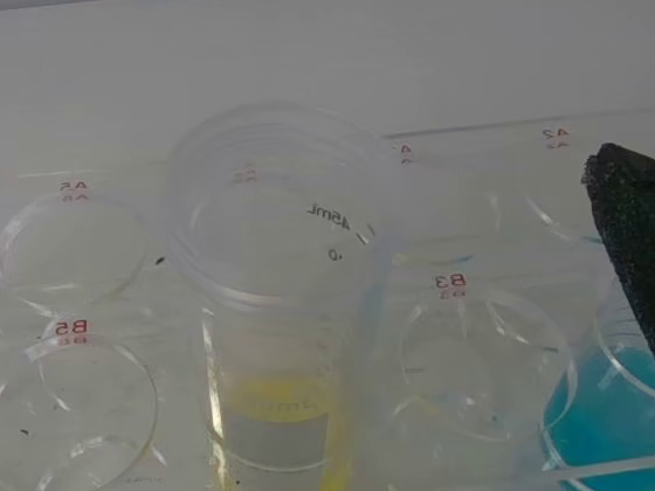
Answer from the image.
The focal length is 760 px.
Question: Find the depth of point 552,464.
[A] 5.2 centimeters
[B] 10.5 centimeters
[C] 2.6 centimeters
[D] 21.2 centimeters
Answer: D

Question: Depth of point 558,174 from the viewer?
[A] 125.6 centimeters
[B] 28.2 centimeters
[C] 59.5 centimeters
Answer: B

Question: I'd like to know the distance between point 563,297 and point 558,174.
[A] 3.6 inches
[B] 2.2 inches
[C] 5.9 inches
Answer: B

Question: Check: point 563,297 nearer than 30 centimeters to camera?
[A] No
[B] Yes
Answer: B

